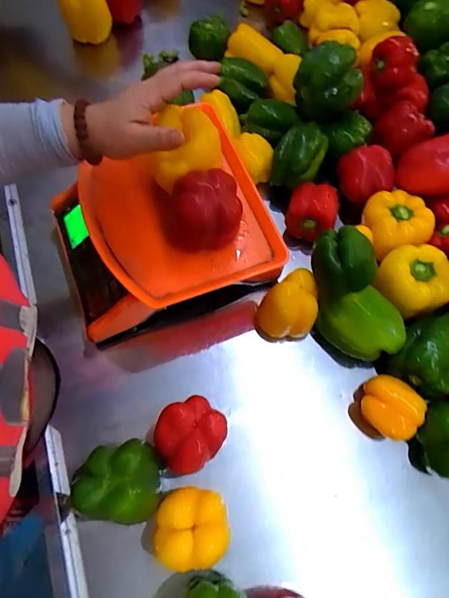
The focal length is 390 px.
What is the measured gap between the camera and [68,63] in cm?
83.4

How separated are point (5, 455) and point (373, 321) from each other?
0.432 m

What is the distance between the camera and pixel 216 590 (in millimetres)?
405

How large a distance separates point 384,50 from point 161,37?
1.674 ft

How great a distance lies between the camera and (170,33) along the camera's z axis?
878mm

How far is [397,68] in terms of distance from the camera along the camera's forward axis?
649 mm

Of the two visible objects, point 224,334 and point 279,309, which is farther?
point 224,334

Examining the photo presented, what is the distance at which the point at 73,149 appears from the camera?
408 millimetres

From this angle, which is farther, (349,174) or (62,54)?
(62,54)

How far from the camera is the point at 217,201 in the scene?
42.6cm

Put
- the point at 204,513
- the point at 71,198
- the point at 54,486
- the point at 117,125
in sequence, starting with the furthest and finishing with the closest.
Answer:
the point at 71,198, the point at 54,486, the point at 204,513, the point at 117,125

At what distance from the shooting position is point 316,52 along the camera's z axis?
59.4 cm

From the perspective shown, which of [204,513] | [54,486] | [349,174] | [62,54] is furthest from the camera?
[62,54]

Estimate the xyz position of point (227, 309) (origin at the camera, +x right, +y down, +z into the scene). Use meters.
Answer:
(0.005, 0.016, 0.622)

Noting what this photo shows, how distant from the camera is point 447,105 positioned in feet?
2.222

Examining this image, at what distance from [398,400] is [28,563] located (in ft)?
3.858

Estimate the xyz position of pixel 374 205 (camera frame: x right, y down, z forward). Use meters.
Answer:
(0.227, -0.142, 0.590)

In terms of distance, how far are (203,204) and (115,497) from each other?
319 millimetres

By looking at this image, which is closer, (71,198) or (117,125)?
(117,125)

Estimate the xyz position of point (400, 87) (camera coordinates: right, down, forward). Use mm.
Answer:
(306, -366, 677)

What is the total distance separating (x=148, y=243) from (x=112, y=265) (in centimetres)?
5.5

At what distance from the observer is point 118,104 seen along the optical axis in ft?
1.282

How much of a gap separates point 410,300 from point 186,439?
344 millimetres
